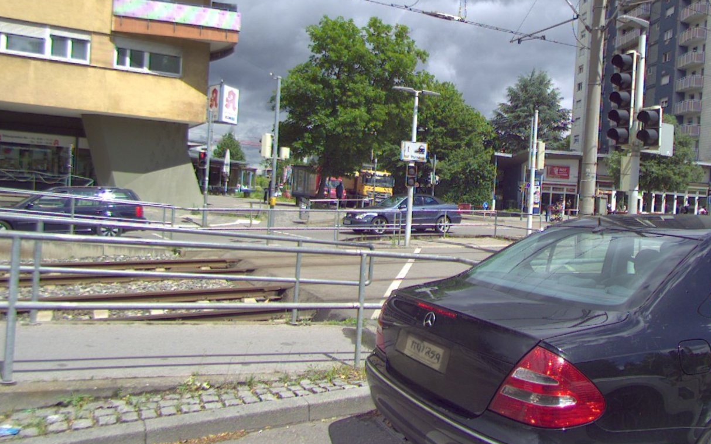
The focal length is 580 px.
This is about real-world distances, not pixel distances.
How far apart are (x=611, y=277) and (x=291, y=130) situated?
1150 inches

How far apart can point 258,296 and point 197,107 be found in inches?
705

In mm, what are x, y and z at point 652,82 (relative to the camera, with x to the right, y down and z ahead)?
(38702, -17476, 71301)

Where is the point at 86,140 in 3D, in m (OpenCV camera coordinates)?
(-11.24, -3.35, 25.42)

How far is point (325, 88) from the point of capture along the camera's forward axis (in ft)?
101

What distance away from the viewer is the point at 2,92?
22.7m

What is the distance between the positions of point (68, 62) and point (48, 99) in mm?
1559

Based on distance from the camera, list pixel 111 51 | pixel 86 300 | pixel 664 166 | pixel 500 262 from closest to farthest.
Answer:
1. pixel 500 262
2. pixel 86 300
3. pixel 111 51
4. pixel 664 166

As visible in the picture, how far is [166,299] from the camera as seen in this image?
27.9 feet

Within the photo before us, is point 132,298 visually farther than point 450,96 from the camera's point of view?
No

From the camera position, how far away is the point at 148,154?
25.8 meters

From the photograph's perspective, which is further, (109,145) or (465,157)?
(465,157)

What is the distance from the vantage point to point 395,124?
3231cm

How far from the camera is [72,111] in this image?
86.9 feet

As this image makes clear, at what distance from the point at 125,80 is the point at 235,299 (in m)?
18.3

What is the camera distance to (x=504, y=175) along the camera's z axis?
2577 inches

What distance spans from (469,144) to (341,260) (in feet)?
186

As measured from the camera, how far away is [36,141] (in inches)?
1065

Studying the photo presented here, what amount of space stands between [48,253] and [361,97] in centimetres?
2064

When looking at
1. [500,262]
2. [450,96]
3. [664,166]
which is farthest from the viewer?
[450,96]

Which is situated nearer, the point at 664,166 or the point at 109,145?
the point at 109,145

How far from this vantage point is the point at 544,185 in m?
58.7

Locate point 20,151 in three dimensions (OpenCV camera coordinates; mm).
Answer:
(-14643, -3031, 26897)
